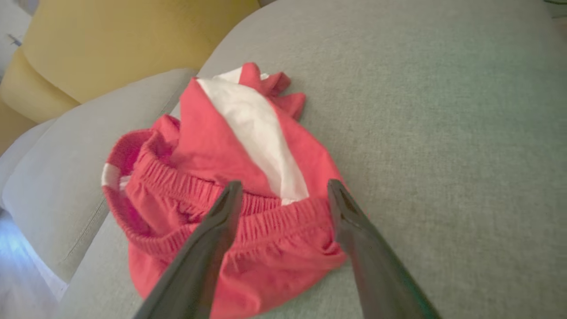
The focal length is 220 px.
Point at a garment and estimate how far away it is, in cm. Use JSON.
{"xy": [207, 146], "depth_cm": 14.0}
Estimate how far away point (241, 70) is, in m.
0.20
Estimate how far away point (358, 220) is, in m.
0.07
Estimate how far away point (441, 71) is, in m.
0.17
